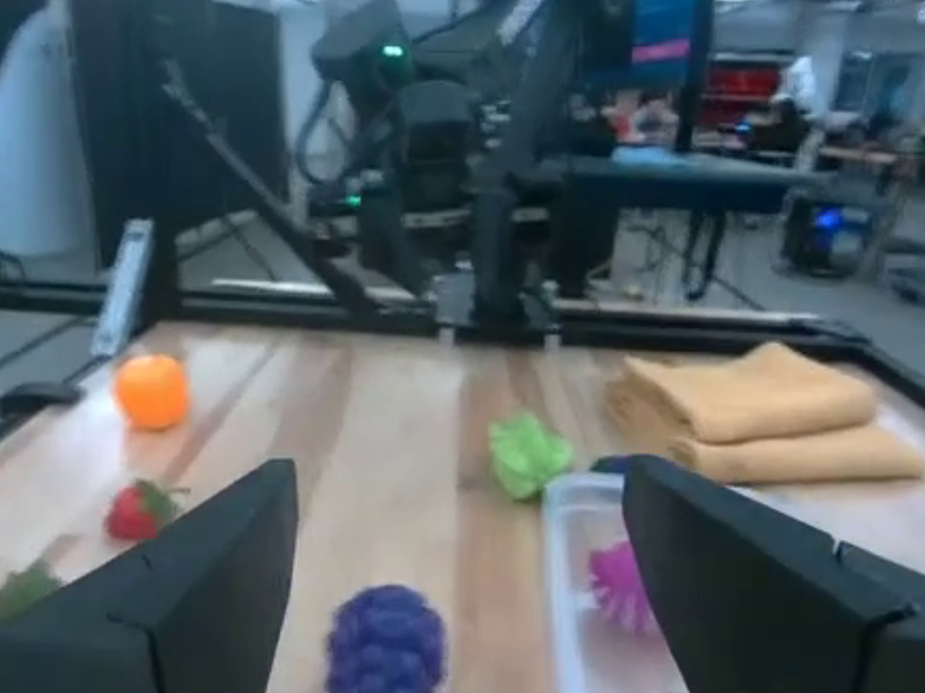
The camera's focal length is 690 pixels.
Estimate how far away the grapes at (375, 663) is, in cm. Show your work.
Real size ≈ 4.6 cm
Opposite edges: (327, 663), (446, 663)
Apparent size = 446 − 327 = 119 px
Depth = focal length × real size ÷ apparent size = 690 × 4.6 ÷ 119 = 26.7 cm
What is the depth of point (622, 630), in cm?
33.1
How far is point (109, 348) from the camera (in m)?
0.648
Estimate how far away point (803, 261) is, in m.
4.502
